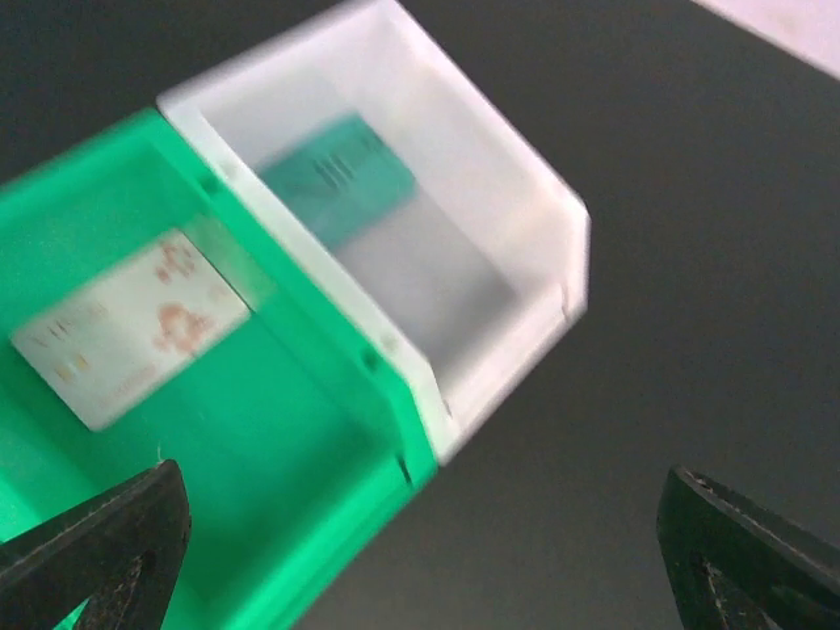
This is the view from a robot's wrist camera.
Q1. When swapping the teal VIP card at 343,180 and the pale VIP card at 106,347, which object travels toward the left of the frame: the pale VIP card at 106,347 or the teal VIP card at 343,180?
A) the pale VIP card
B) the teal VIP card
A1. B

Q2. Suppose the pale VIP card at 106,347 gets towed away from the teal VIP card at 343,180. Which side of the pale VIP card at 106,347 is at the back, right or left?
A) right
B) left
A2. A

Q3. Which of the teal VIP card at 343,180 or the pale VIP card at 106,347 would a wiper moving upward from the image's bottom border reach sooner?
A) the pale VIP card
B) the teal VIP card
A3. A

